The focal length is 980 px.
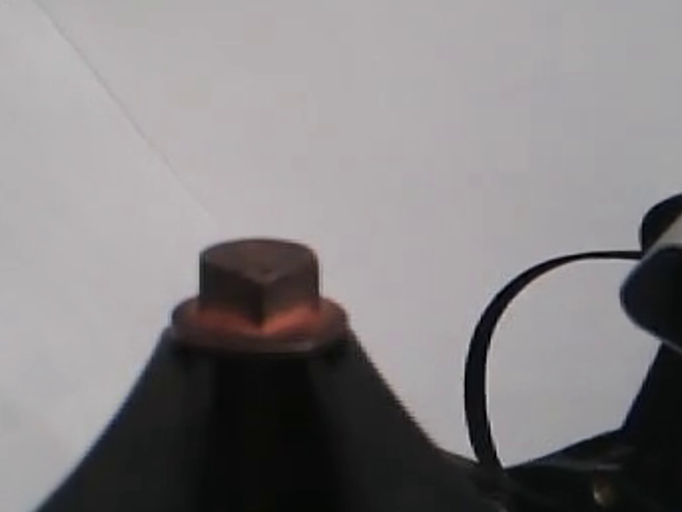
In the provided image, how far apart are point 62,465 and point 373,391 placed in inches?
14.85

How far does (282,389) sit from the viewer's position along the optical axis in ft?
0.343

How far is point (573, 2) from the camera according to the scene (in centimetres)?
67.4

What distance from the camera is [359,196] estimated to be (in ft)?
2.434

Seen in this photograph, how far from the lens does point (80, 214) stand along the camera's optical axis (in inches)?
24.44

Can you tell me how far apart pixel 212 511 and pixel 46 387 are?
394 millimetres

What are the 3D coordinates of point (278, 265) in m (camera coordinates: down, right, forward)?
(0.001, -0.007, 0.107)

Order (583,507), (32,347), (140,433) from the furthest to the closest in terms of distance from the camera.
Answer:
(32,347)
(583,507)
(140,433)

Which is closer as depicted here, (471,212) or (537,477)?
(537,477)

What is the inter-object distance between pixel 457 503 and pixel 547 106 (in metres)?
0.636

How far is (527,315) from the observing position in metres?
0.724

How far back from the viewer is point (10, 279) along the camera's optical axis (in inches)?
20.05

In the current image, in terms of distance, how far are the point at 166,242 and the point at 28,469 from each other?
287 millimetres

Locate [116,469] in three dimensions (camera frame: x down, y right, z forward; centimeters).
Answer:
(1.8, -1.9, 8.5)

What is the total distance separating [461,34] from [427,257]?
0.164 m

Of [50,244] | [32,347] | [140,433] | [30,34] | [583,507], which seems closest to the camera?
[140,433]

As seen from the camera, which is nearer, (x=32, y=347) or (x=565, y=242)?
(x=32, y=347)

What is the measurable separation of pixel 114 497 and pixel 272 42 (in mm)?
685

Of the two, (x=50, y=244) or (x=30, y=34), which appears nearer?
(x=50, y=244)

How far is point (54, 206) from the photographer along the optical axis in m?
0.598

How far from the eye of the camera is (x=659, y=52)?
665mm

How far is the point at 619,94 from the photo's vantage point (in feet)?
2.223

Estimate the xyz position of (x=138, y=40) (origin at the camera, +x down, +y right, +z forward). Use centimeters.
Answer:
(-17.4, -16.3, 77.3)
